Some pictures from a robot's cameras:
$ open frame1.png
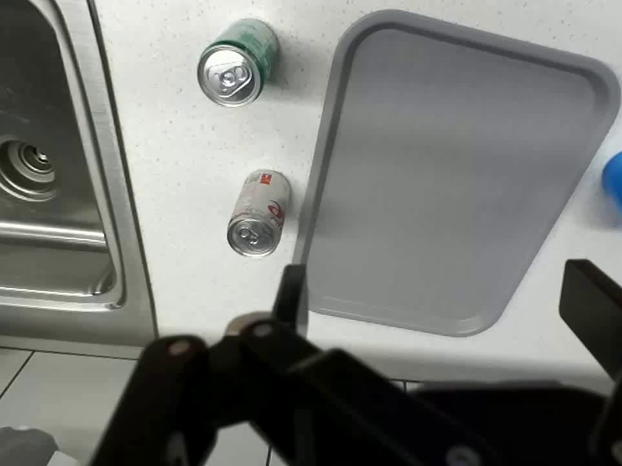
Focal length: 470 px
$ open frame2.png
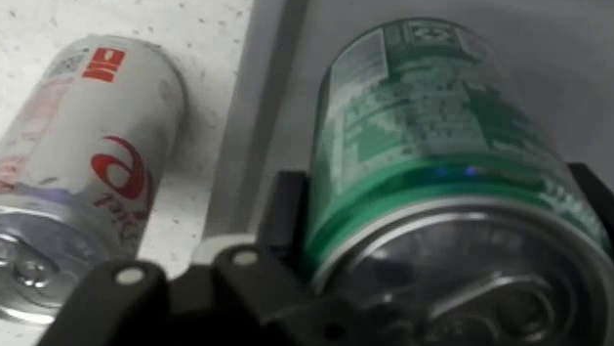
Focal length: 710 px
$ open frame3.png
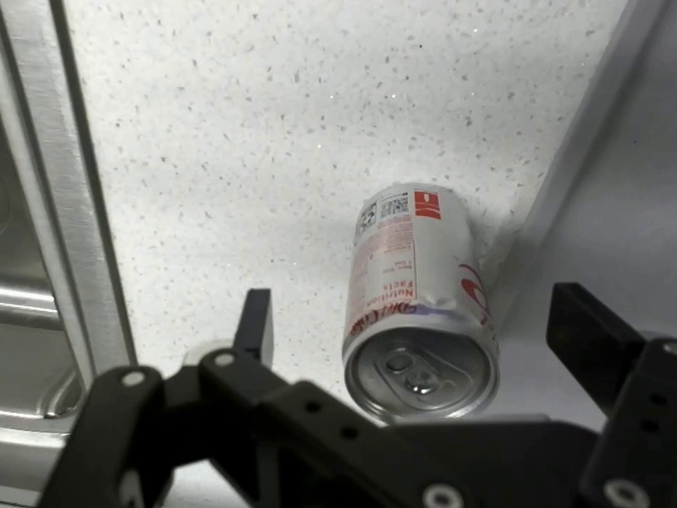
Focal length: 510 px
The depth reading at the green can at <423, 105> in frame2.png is 15.1 cm.
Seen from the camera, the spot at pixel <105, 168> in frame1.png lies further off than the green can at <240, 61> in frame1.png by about 19.1 cm.
